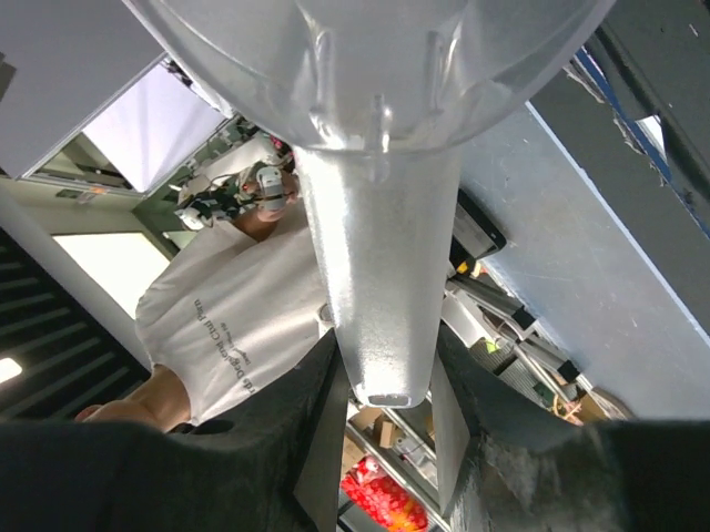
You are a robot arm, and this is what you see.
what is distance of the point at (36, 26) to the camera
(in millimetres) 1815mm.
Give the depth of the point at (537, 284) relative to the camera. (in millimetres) 516mm.
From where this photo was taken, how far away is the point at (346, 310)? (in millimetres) 98mm.
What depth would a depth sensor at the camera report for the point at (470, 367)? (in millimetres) 99mm.
